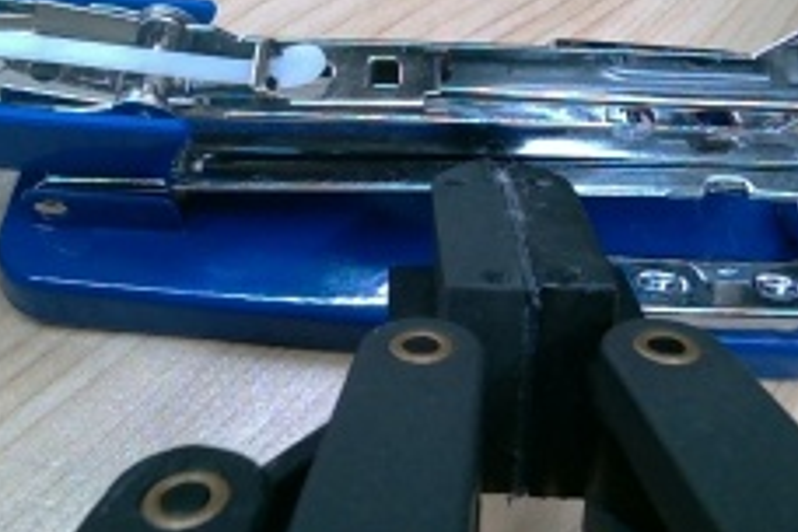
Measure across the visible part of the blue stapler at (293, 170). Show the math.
True span ≈ 4.3 cm
Edges: (283, 342), (301, 41)
Span in pixels = sqrt((301 - 283)^2 + (342 - 41)^2) = 302 px
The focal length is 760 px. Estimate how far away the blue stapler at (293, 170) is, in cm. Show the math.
Depth = focal length * true span / span in pixels = 760 * 4.3 / 302 = 10.8 cm
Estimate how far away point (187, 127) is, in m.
0.098
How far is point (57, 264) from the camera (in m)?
0.108
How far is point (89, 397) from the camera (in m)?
0.109
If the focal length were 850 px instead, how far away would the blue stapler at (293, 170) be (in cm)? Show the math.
Depth = focal length * true span / span in pixels = 850 * 4.3 / 302 = 12.1 cm
